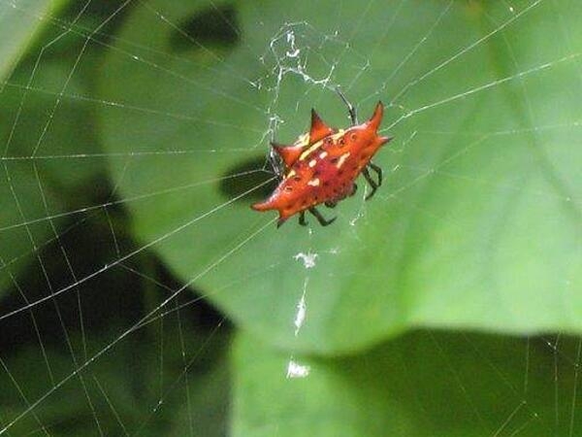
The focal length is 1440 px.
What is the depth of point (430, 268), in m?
0.092
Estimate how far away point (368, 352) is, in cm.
9.3
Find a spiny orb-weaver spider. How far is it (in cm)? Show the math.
Pixel: (325, 166)
Edge pixels: (255, 210), (383, 111)
Size in the image = sqrt((383 - 255)**2 + (210 - 111)**2) = 162 px
Physical size ~ 1.1 cm
Depth = focal length * physical size / size in the image = 1440 * 1.1 / 162 = 9.8 cm
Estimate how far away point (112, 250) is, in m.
0.095
